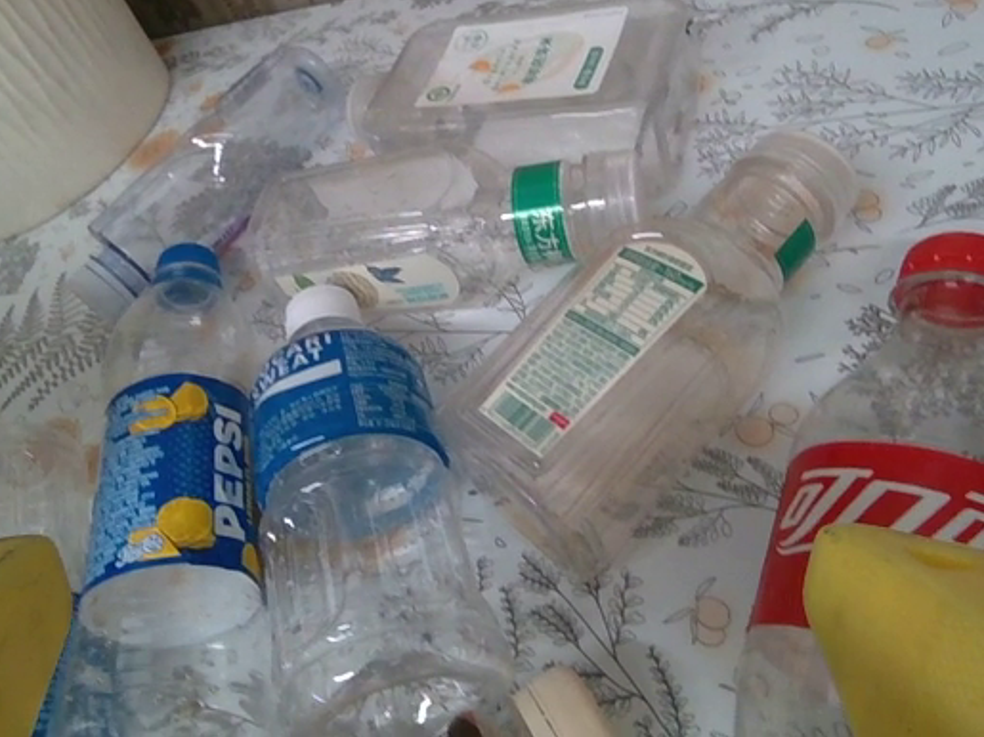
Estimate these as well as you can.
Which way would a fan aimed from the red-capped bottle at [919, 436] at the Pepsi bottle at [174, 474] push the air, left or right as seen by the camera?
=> left
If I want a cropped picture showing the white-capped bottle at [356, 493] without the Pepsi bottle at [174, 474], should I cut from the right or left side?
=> left
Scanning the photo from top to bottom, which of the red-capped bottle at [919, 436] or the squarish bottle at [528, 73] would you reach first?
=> the squarish bottle
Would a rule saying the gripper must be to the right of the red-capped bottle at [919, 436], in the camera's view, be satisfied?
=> no
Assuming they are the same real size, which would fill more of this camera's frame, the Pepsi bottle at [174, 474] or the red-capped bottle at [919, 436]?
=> the red-capped bottle
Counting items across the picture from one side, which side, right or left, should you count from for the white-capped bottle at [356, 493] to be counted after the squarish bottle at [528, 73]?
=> right
